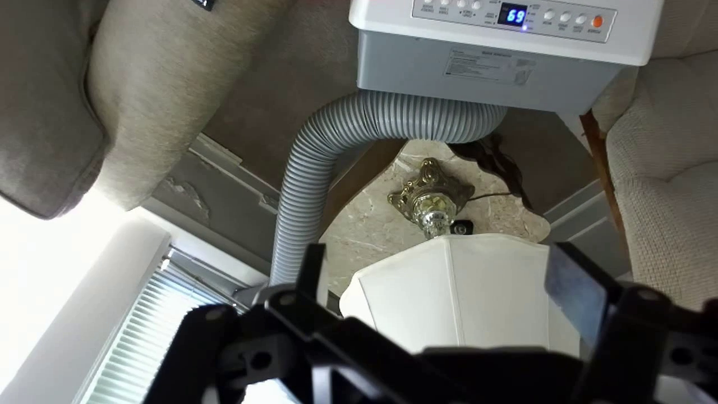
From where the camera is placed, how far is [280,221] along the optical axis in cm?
115.2

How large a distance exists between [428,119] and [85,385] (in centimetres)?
103.7

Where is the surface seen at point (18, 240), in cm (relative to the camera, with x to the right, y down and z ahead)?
(-87.6, 9.1, 105.4)

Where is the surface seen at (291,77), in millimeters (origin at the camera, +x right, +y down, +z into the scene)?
(-257, -471, 1513)

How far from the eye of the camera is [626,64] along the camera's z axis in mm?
672

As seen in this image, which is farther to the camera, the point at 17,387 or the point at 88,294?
the point at 88,294

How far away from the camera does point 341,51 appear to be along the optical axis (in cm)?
145.8

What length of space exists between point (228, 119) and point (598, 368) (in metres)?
1.679

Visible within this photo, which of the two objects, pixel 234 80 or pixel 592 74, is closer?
pixel 592 74

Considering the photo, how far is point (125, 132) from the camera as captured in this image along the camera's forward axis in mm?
873

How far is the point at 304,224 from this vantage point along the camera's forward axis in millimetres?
1137

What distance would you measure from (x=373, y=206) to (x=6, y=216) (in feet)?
3.116

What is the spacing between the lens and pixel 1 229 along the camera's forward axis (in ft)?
3.392

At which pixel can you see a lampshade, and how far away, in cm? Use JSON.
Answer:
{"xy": [488, 297], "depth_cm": 67.1}

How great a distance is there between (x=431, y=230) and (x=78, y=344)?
92.8 cm

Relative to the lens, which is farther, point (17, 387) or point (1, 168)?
point (17, 387)

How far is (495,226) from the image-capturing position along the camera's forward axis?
124.0cm

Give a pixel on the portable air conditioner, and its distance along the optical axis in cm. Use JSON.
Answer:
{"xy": [493, 37], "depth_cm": 64.3}

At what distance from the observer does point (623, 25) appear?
0.635 meters
